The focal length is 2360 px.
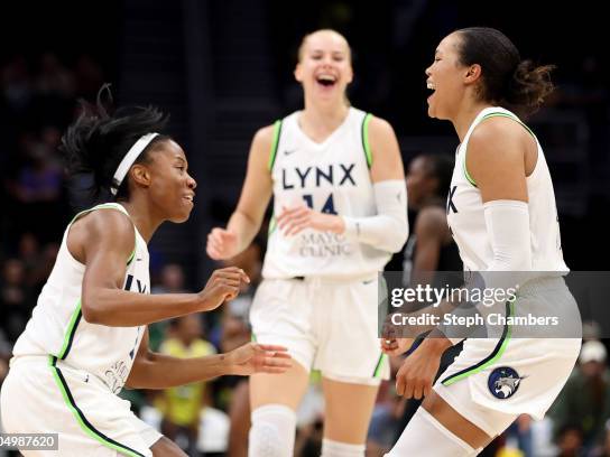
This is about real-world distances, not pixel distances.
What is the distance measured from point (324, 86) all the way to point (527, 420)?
797 cm

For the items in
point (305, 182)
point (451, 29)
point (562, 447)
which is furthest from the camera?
point (451, 29)

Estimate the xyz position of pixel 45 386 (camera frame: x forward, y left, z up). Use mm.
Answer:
(8186, 902, -551)

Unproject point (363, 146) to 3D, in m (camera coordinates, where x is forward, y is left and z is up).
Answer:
(11.34, -0.28, 0.40)

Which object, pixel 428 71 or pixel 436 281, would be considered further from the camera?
pixel 436 281

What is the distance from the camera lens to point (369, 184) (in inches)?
448

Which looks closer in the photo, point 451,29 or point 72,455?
point 72,455

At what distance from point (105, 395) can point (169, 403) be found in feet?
34.6

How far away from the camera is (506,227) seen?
7.85 m

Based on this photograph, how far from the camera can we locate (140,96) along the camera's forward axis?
29.2 m

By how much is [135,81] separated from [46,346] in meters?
21.7

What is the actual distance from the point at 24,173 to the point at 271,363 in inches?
703

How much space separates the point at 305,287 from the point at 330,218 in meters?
0.60

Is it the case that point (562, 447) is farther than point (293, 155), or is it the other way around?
point (562, 447)

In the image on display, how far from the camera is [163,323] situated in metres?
21.2

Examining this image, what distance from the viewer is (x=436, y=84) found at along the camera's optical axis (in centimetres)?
867

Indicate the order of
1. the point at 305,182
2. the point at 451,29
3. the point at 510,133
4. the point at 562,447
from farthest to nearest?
the point at 451,29 → the point at 562,447 → the point at 305,182 → the point at 510,133

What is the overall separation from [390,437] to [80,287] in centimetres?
1000

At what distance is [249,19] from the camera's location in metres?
31.6

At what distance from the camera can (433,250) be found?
12121 mm

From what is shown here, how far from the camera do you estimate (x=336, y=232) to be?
10.8 metres

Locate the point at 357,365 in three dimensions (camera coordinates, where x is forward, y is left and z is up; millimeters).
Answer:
(11012, -244, -642)

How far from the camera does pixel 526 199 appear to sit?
791cm
